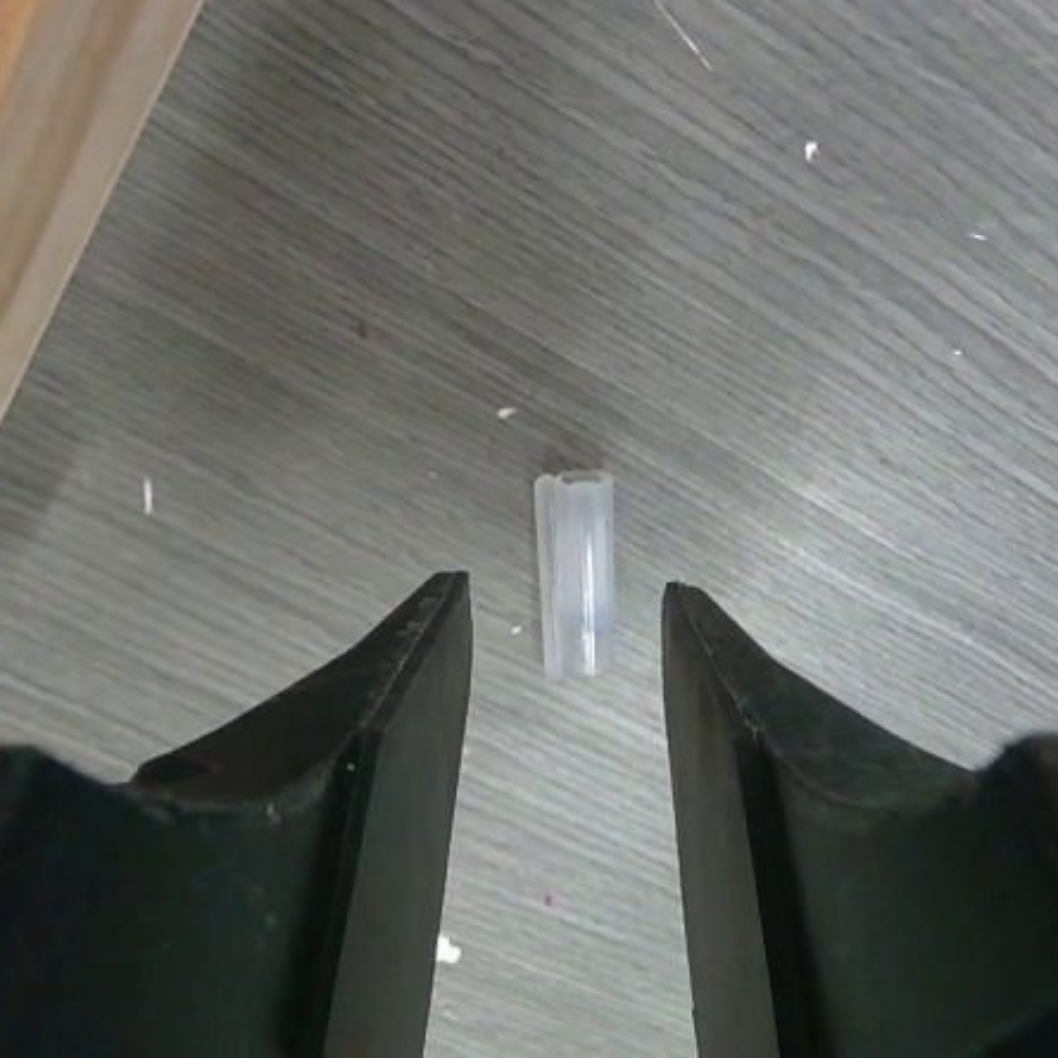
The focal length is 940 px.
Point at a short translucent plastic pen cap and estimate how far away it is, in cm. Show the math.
Position in the image: (571, 500)
Opposite edges: (539, 575), (611, 573)
Size in the image = √((611 − 539)² + (575 − 573)²) = 72 px
Real size ≈ 1.4 cm
Depth = focal length × real size ÷ size in the image = 940 × 1.4 ÷ 72 = 18.3 cm
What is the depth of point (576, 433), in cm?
17.8
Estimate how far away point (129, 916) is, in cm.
4.3
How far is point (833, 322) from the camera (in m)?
0.176
